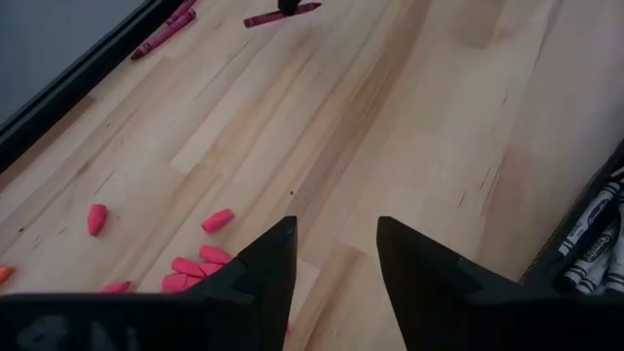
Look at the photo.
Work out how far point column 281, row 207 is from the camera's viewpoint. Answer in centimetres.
25.2 centimetres

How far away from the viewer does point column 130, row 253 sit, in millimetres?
242 millimetres

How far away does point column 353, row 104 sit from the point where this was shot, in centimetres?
29.4 centimetres

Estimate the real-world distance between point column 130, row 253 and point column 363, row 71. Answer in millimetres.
261 millimetres

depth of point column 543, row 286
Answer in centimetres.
21.1 centimetres

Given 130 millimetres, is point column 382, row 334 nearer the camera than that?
No

